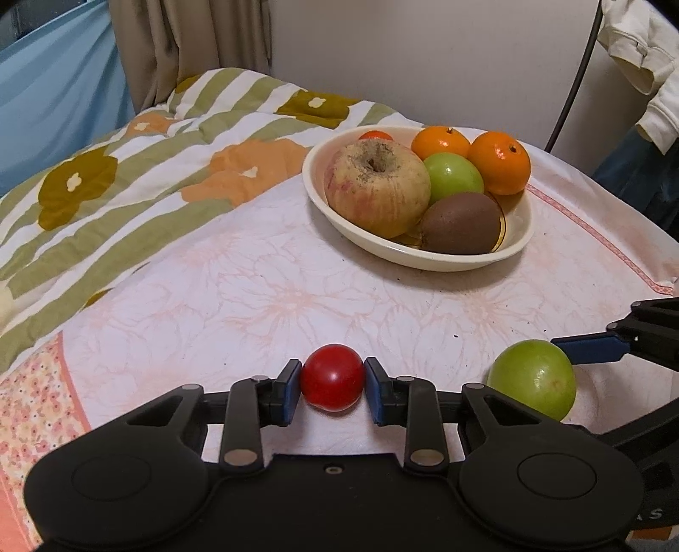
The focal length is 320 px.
<question>If the robot finishes with the green apple at (534, 372) and moves on to the small red fruit at (333, 374), is its sideways motion in the image to the right or left?
1. left
2. right</question>
<answer>1. left</answer>
<question>To stop the green apple at (534, 372) from being pushed sideways into the small red fruit at (333, 374), which side of the green apple at (534, 372) should a stopper go on, left or right, as the camera sees it?
1. right
2. left</question>
<answer>2. left</answer>
<question>If a sorter got both items wrong, which would it have put in the 'large' bin: the large pale apple at (378, 184) or the small red fruit at (333, 374)?
1. the small red fruit
2. the large pale apple</question>
<answer>1. the small red fruit</answer>
<question>Could the robot's hand more easily wrap fully around the large pale apple at (378, 184) than around the small red fruit at (333, 374)?
1. no
2. yes</question>
<answer>1. no</answer>
<question>Moving your eyes downward from the top of the picture, which do you hit first: the green apple at (534, 372) or the large pale apple at (378, 184)?
1. the green apple
2. the large pale apple</question>
<answer>2. the large pale apple</answer>
